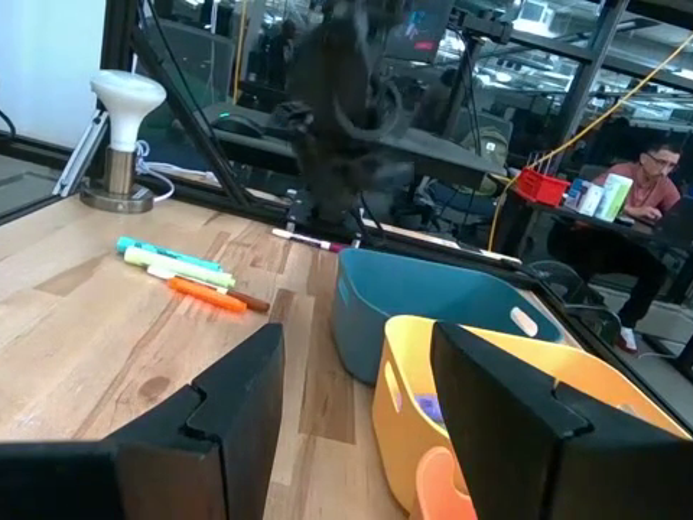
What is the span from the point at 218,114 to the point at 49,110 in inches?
93.35

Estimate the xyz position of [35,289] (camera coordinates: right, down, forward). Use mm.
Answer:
(-280, 27, 399)

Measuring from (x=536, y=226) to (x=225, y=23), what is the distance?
7.200 ft

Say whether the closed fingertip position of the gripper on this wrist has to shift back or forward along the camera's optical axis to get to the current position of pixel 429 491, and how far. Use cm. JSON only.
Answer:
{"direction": "forward", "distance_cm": 12.7}

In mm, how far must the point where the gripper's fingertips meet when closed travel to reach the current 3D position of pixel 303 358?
324

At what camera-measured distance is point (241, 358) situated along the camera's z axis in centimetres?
8.4

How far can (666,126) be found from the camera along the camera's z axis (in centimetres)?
339.7

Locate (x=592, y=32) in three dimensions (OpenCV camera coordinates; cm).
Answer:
(159.2, -147.9, 315.1)

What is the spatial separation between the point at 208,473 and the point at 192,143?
2.429ft

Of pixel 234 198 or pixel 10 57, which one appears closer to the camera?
pixel 234 198

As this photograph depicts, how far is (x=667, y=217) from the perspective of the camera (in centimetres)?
216.9

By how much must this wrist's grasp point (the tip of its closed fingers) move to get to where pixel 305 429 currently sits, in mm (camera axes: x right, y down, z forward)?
(-33, 105, 230)

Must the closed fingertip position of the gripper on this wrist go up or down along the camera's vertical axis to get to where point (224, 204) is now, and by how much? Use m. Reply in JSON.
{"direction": "up", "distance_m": 0.108}

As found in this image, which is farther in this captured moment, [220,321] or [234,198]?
[234,198]

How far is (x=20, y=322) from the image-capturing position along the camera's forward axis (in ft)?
1.158

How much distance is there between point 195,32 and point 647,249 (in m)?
2.765

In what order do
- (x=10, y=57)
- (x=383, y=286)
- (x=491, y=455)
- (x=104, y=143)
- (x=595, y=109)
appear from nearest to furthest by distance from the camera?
(x=491, y=455)
(x=383, y=286)
(x=104, y=143)
(x=10, y=57)
(x=595, y=109)

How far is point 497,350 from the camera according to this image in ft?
0.293

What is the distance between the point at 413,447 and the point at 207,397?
0.777 ft

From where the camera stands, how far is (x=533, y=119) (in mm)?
3326

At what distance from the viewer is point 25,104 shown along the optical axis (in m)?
2.677

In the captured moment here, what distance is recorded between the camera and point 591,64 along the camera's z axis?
10.350ft

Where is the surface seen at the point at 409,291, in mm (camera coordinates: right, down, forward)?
(68, 34, 523)

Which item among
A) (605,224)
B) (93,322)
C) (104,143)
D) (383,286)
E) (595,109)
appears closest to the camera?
(93,322)

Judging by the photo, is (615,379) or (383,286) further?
(383,286)

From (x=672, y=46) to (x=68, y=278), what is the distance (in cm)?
392.3

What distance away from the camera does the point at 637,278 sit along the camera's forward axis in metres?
2.656
